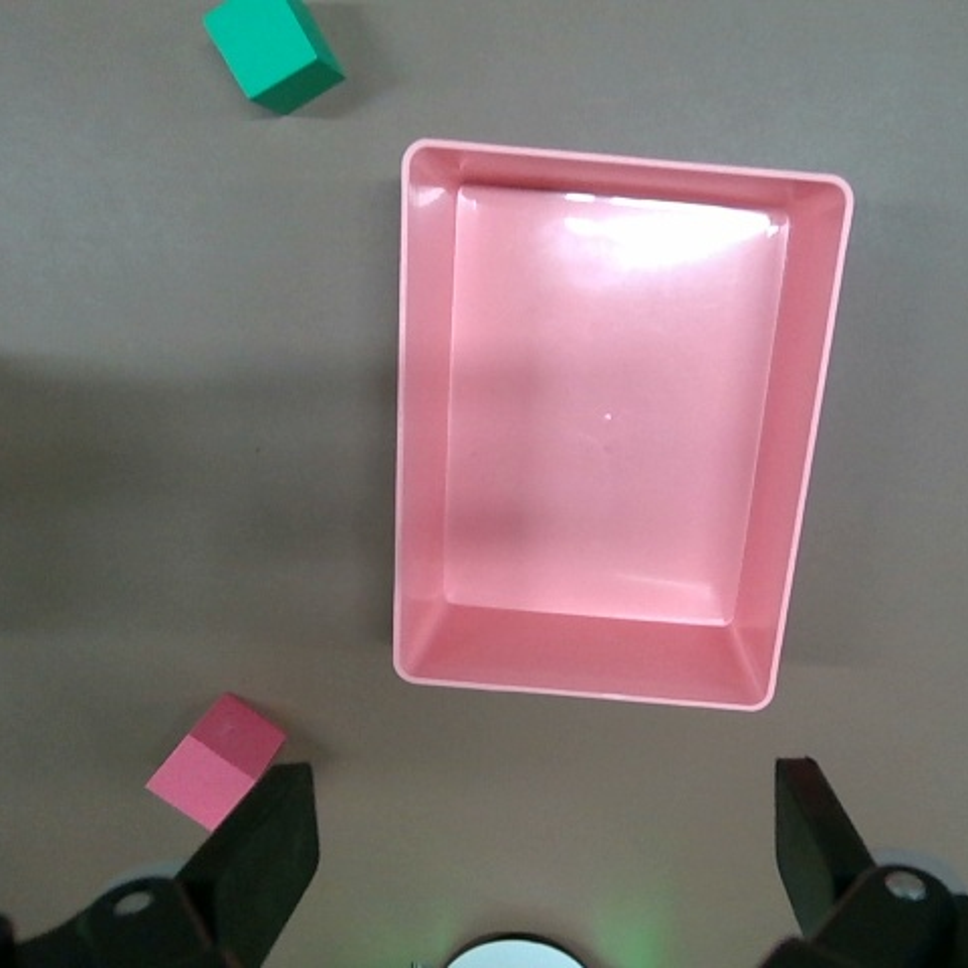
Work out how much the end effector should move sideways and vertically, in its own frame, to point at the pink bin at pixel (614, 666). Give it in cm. Right by 2.5 cm and down by 10.5 cm.
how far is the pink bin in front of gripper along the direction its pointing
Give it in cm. 35.8 cm.
